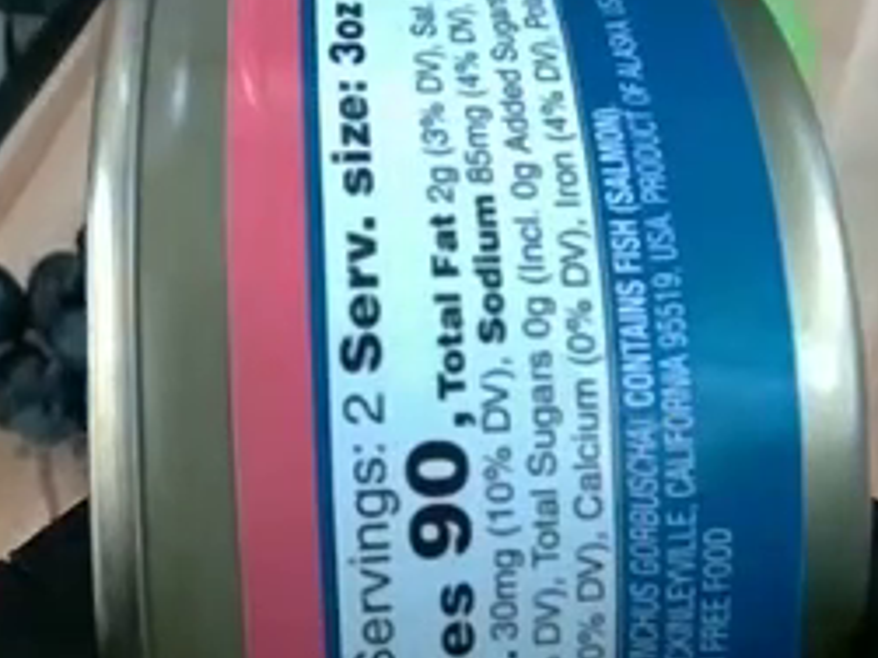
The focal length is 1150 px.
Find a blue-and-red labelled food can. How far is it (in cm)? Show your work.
Position in the image: (480, 390)
Opposite edges: (95, 418), (857, 405)
Apparent size = √((857 - 95)² + (418 - 405)²) = 762 px
Physical size ≈ 4.2 cm
Depth = focal length · physical size / apparent size = 1150 · 4.2 / 762 = 6.3 cm
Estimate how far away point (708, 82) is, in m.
0.07
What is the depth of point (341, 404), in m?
0.06
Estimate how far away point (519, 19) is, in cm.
7.2
